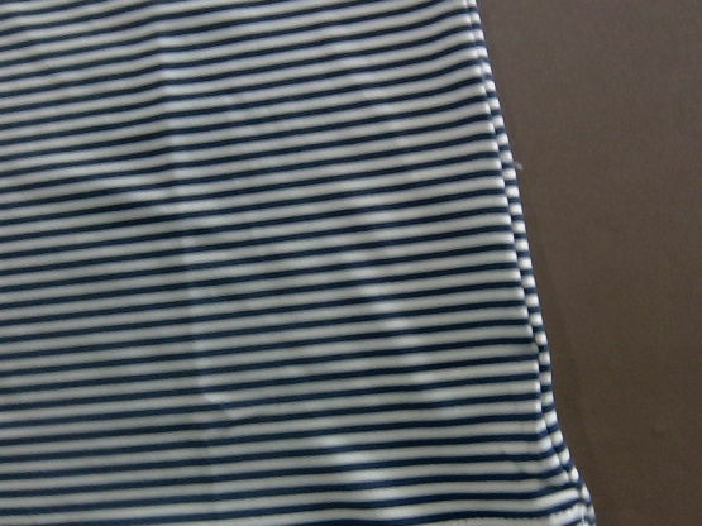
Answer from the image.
**Question:** What's the camera's distance to the spot at (669,269) in cm?
**Answer:** 19.5 cm

**Question:** How far does the camera sit from the spot at (678,230) in cm?
**Answer:** 19.5 cm

**Question:** What's the spatial distance between the spot at (678,230) and the spot at (672,369) in cm?
**Answer:** 4.7 cm

